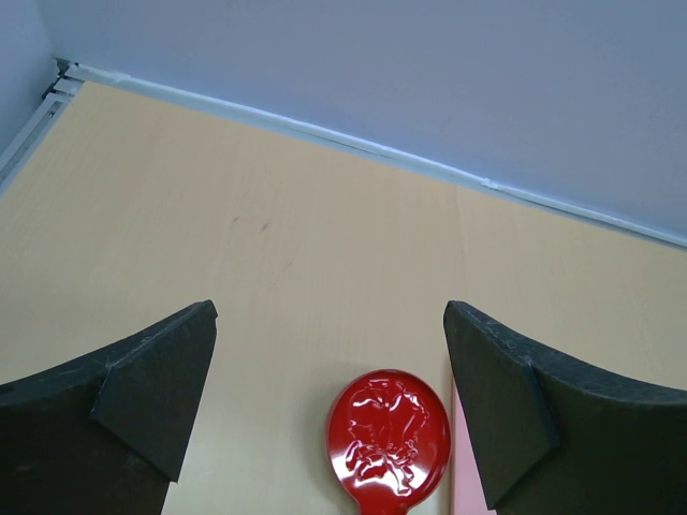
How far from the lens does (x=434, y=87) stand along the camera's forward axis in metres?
0.531

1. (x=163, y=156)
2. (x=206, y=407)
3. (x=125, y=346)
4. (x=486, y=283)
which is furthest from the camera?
(x=486, y=283)

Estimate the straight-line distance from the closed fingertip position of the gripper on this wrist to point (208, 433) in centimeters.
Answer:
25.7

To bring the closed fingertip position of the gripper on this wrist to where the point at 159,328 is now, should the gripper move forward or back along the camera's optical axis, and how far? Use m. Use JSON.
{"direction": "back", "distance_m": 0.035}

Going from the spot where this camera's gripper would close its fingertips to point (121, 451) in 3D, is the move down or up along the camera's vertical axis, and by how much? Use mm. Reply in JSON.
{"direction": "down", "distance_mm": 24}

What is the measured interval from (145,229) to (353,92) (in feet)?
1.014

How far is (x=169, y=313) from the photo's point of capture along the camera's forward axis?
389 mm

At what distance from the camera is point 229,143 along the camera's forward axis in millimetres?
526

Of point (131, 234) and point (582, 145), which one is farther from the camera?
point (582, 145)

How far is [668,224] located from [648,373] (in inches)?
12.57

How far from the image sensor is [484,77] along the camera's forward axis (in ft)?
1.686

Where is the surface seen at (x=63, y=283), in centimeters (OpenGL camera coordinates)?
(-25.5, -1.8, -37.6)

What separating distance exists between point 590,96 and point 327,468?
0.528m

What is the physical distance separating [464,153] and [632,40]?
229 millimetres

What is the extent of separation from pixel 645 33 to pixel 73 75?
68.2 cm

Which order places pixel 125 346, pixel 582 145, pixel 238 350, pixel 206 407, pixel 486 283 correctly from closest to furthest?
pixel 125 346
pixel 206 407
pixel 238 350
pixel 486 283
pixel 582 145

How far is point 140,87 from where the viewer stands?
1.787ft

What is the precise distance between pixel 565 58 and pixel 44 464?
23.00 inches

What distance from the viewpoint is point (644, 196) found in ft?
2.150

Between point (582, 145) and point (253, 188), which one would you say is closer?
point (253, 188)

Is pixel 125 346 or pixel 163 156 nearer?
pixel 125 346

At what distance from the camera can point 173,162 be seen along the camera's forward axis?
1.590 ft

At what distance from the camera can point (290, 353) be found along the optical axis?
402 millimetres

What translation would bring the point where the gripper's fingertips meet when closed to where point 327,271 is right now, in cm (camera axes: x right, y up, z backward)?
(-1.5, 0.7, -31.6)

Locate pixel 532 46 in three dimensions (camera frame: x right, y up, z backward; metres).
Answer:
(0.214, 0.249, -0.477)

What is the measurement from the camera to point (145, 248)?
0.418m

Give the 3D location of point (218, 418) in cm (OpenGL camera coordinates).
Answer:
(-10.8, -13.2, -35.4)
